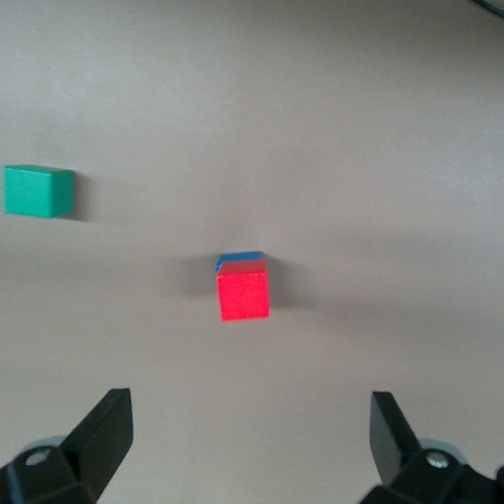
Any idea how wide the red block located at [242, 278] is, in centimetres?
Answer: 4.8
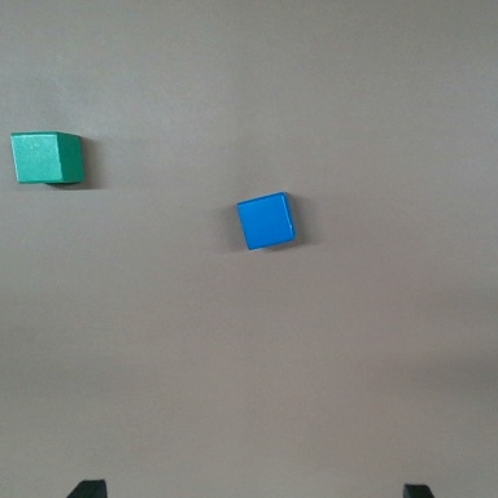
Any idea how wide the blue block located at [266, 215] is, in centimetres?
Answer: 5.1
